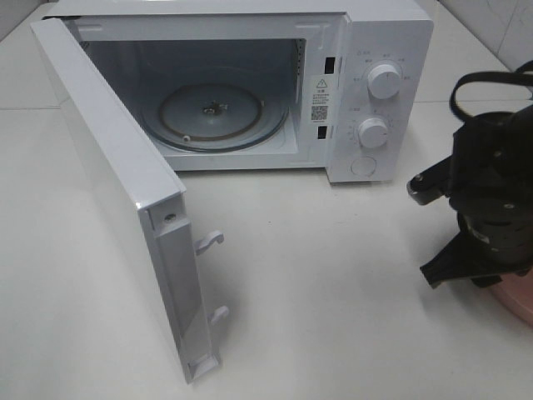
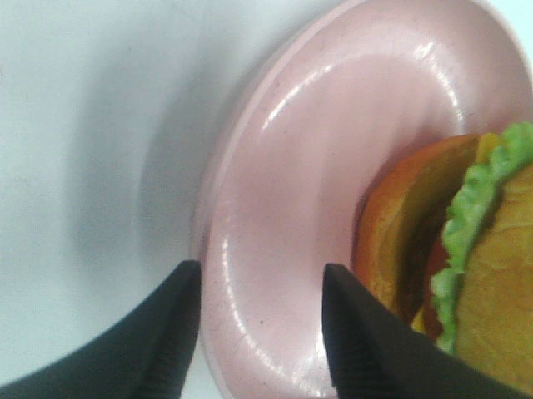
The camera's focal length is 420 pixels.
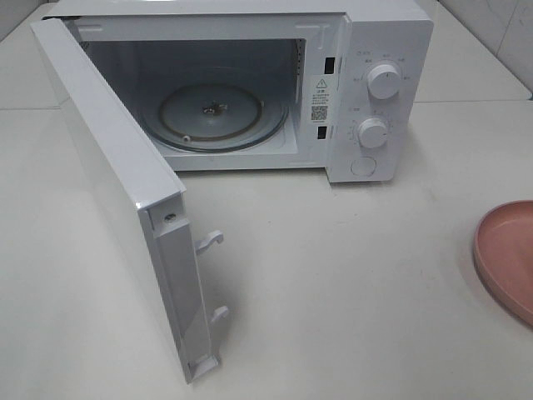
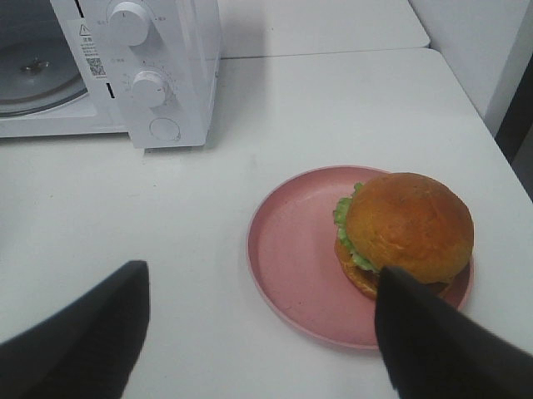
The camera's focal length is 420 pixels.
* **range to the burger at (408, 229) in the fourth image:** 12.7 inches
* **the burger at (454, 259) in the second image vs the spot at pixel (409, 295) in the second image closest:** The burger at (454, 259) in the second image
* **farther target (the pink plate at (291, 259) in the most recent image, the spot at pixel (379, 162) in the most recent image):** The spot at pixel (379, 162) in the most recent image
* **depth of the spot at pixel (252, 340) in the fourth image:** 14.2 inches
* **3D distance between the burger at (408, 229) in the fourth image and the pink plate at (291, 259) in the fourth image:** 5.0 inches
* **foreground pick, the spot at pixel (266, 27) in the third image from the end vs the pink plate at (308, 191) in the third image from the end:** The spot at pixel (266, 27) in the third image from the end
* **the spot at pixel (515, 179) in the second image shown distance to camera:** 5.9 inches
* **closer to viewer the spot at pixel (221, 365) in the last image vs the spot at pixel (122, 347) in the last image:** The spot at pixel (122, 347) in the last image
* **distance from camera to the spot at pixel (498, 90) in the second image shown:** 8.1 inches
